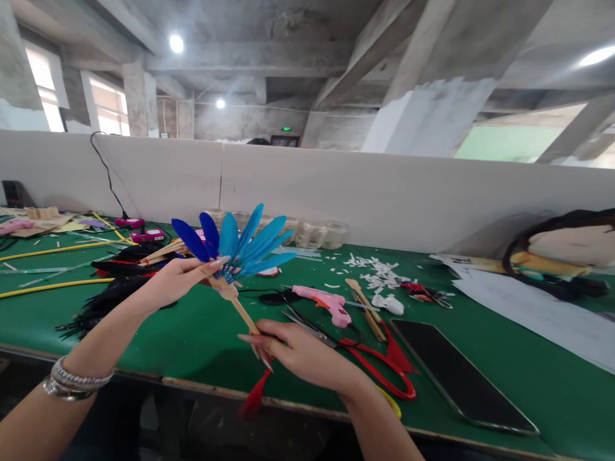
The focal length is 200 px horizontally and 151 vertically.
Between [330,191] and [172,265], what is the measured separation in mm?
616

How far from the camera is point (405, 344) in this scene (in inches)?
16.55

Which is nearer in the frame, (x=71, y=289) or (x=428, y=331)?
(x=71, y=289)

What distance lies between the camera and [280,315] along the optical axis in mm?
388

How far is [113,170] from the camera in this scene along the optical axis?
1.723 feet

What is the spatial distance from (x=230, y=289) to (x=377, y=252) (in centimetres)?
69.0

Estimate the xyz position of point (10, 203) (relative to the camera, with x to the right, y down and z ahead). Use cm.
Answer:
(-117.1, -15.1, 44.5)

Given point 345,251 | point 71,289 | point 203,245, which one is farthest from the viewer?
point 345,251

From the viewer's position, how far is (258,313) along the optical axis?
37.4 cm

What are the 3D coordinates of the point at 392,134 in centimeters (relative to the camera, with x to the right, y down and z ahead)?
(65.0, -106.6, 208.2)

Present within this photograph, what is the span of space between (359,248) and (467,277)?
0.863ft

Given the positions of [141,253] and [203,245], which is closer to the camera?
[203,245]

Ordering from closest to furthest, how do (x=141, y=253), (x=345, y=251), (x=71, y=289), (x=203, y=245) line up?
(x=203, y=245)
(x=71, y=289)
(x=141, y=253)
(x=345, y=251)

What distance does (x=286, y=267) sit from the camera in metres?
0.58

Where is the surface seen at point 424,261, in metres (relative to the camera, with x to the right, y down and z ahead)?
(0.353, 0.136, 0.860)

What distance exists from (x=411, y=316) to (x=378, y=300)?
60mm

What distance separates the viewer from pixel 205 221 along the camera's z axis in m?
0.21

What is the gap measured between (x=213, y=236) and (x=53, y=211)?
863 millimetres

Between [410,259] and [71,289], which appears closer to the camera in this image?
[71,289]

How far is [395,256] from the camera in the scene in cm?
85.2

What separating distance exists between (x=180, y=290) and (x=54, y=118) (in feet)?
18.43

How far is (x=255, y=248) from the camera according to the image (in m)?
0.23

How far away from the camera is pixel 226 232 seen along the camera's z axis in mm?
217
